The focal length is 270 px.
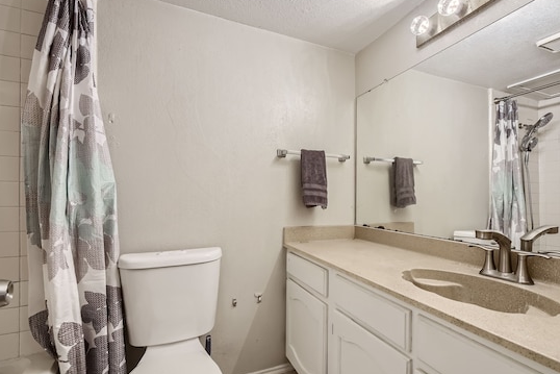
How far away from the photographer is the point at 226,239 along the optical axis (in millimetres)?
1587

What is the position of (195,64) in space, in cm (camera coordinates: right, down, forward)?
(-47, -68, 155)

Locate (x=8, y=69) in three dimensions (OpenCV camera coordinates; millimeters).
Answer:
(-1177, -512, 1261)

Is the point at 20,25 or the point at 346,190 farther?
the point at 346,190

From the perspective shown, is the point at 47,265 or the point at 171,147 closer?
the point at 47,265

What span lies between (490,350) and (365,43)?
1.80 m

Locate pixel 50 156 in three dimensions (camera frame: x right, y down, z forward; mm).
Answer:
(-935, -122, 1169)

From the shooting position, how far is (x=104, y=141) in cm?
127

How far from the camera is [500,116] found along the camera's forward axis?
111cm

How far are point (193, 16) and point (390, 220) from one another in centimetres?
166

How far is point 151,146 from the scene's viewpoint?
1.47 meters

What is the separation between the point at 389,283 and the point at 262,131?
1.12 m

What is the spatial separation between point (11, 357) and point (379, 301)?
1592 millimetres

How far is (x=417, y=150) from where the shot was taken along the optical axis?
1510 mm

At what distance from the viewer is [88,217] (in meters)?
1.21

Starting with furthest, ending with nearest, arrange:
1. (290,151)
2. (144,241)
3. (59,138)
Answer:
(290,151)
(144,241)
(59,138)

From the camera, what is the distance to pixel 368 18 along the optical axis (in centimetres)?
154

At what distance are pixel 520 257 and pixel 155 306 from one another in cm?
151

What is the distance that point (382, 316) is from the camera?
0.90 m

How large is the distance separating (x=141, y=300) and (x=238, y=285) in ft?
1.71

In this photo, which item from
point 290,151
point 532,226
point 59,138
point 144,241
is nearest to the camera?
point 532,226

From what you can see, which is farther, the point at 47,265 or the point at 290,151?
the point at 290,151

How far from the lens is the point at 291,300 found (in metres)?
1.59
